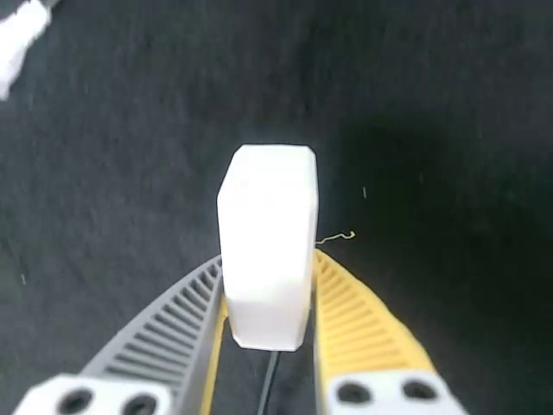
1. Is it the case that the white socket block near 266,224 is closer to the camera than pixel 80,86? (Y/N)
Y
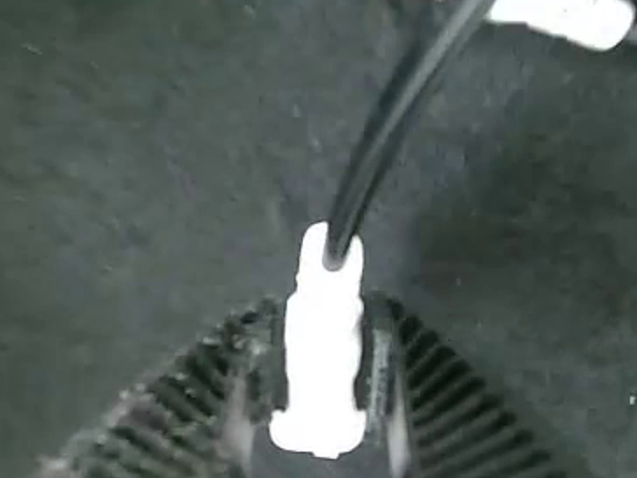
2. Is it the case that pixel 415,351 is closer to the camera than pixel 433,205? (Y/N)
Y
